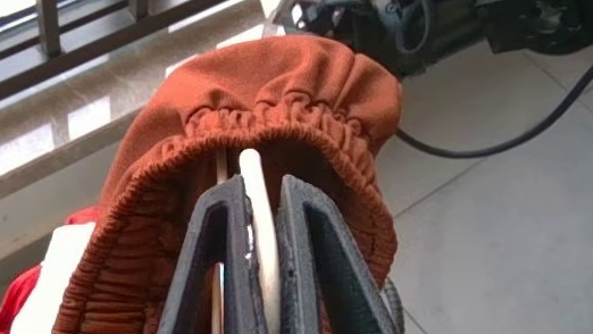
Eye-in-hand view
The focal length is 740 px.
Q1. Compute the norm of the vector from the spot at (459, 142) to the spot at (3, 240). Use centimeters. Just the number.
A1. 81

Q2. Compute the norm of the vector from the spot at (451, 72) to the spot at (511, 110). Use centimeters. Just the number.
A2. 13

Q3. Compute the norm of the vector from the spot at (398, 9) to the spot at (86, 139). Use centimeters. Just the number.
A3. 53

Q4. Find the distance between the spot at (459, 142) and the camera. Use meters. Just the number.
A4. 1.37

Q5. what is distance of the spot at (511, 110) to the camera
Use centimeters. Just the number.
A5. 145

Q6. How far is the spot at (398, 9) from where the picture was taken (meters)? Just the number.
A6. 0.52

